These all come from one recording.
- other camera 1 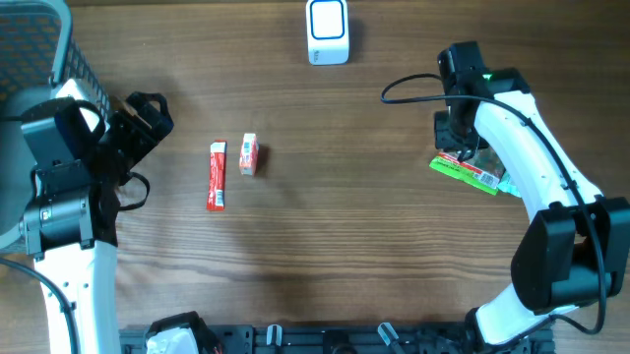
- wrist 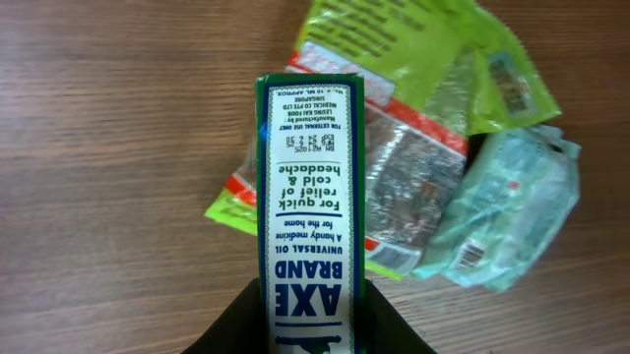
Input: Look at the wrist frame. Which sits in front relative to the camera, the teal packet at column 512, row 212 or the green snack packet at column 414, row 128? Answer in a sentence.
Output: Depth-wise, of the teal packet at column 512, row 212 and the green snack packet at column 414, row 128, the nearer is the green snack packet.
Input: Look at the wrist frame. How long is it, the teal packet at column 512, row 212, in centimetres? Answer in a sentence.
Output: The true length of the teal packet at column 512, row 212, not its pixel size, is 12.1 cm.
